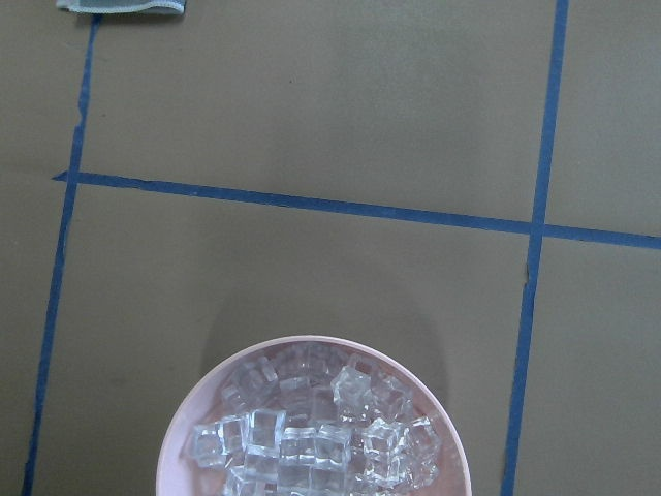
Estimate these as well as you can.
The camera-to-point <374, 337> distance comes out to 39.8 centimeters.
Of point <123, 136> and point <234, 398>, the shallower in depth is point <234, 398>.
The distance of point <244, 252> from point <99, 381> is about 17.0 centimeters.
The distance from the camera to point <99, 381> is 41.5 centimeters.
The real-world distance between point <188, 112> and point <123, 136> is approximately 6.3 centimeters.
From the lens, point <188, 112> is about 42.0 centimeters away.
